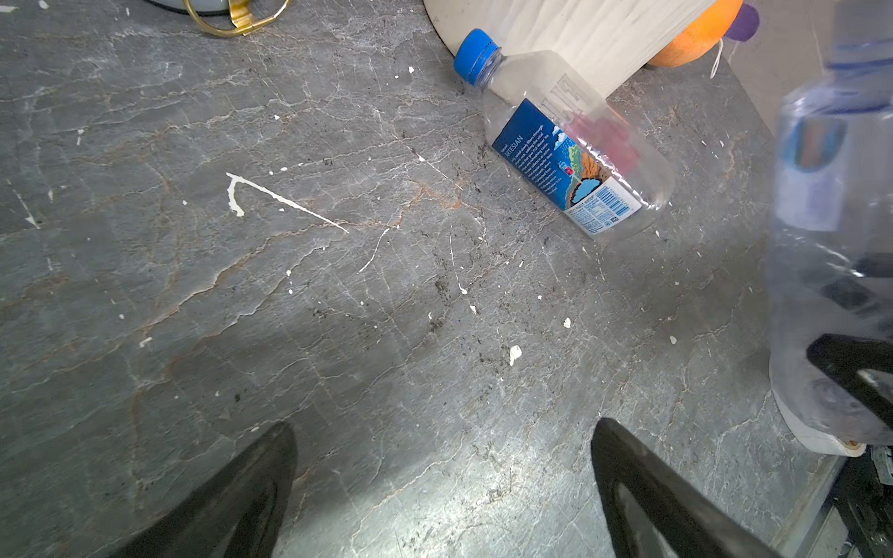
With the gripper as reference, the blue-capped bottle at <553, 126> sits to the right.
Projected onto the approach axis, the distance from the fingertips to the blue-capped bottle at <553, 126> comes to 15.9 cm.
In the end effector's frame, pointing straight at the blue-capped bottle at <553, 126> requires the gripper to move up.
